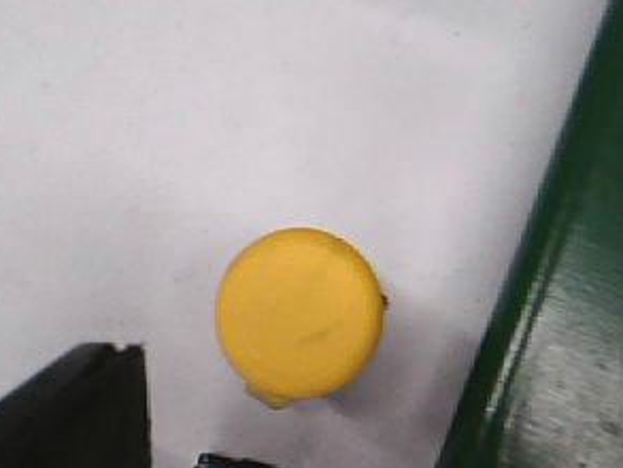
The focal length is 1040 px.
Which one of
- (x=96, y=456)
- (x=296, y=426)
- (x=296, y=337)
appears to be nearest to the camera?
(x=96, y=456)

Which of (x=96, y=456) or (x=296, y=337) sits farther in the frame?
(x=296, y=337)

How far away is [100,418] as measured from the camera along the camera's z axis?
0.351 feet

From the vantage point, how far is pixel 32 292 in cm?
32.0

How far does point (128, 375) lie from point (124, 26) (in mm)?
230

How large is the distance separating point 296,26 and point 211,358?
0.342 ft

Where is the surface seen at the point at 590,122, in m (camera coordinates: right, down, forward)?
(0.069, -0.027, 0.251)

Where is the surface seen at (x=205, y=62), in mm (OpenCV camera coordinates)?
(-33, -53, 326)

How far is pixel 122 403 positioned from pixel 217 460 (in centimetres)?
18.7

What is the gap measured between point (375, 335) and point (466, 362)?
78mm

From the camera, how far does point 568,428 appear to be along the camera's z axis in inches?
9.45

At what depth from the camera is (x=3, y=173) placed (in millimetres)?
325

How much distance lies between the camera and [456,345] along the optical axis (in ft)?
1.026

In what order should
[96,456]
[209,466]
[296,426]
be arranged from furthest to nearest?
[296,426] → [209,466] → [96,456]

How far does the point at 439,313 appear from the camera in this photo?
314 mm

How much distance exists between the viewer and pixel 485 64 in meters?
0.322

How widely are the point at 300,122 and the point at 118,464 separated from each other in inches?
8.62

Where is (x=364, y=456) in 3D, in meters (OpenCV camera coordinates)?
(0.016, 0.065, 0.310)

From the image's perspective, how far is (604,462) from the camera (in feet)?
0.784

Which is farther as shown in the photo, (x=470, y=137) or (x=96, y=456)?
(x=470, y=137)

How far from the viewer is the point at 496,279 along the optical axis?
31.4 cm

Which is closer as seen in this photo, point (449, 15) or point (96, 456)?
point (96, 456)

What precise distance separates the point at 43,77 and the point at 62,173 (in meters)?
0.030
